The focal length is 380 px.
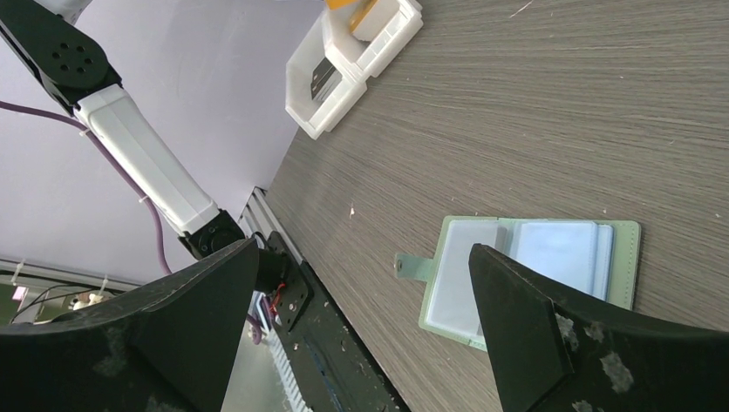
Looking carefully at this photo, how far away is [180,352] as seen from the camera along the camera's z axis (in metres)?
0.09

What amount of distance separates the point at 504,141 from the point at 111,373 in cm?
32.8

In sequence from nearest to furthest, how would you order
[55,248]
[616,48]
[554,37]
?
1. [616,48]
2. [554,37]
3. [55,248]

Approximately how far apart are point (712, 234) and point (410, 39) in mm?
422

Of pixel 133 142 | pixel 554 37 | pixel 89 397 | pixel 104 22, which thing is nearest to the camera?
pixel 89 397

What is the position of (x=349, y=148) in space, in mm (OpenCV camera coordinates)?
(-22, -84, 555)

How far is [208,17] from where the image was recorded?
661 millimetres

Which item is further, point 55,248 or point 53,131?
point 55,248

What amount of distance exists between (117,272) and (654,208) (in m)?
0.88

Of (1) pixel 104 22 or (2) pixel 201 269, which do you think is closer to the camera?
(2) pixel 201 269

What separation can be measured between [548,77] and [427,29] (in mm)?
227

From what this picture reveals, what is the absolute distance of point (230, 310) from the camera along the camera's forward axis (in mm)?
124

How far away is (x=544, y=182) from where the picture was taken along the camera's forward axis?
290mm

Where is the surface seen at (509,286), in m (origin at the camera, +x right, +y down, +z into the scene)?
(0.042, 0.023, 0.108)

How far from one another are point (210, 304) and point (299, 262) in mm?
456

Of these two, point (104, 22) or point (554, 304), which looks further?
point (104, 22)

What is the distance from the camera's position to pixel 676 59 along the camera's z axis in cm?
24.4

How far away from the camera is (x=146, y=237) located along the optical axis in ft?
2.49

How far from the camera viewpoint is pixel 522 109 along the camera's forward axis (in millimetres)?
329

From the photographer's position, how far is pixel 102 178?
68.3 cm

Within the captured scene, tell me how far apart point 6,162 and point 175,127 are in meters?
0.26

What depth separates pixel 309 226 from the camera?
1.872ft

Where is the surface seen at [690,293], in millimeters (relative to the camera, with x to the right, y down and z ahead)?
(176, 47, 200)
